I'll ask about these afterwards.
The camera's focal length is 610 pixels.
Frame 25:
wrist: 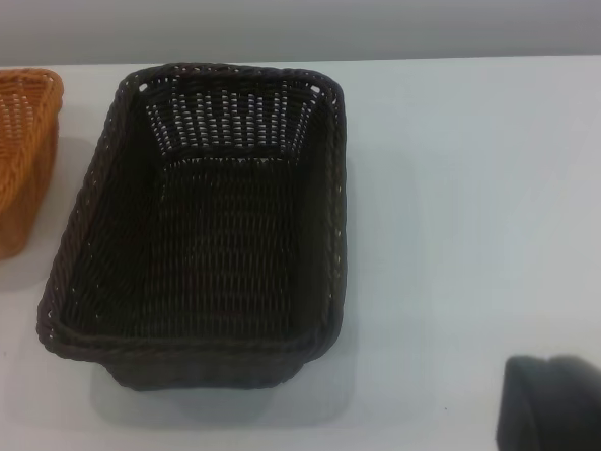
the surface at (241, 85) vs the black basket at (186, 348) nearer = The black basket at (186, 348).
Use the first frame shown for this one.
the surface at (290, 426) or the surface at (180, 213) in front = The surface at (290, 426).
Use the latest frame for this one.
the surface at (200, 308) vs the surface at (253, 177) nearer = The surface at (200, 308).
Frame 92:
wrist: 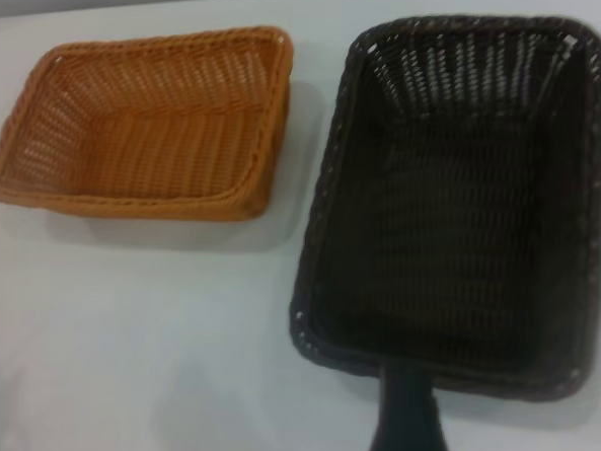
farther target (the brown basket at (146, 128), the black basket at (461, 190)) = The brown basket.
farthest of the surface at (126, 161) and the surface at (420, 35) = The surface at (126, 161).
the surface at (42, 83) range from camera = 67 cm.
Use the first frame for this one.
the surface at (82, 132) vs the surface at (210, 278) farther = The surface at (82, 132).
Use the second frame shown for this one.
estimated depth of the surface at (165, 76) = 67 cm.
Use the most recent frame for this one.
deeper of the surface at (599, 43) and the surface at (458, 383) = The surface at (599, 43).
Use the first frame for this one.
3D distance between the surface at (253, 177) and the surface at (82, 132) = 21 cm.
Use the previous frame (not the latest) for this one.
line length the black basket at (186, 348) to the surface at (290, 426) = 12 cm.
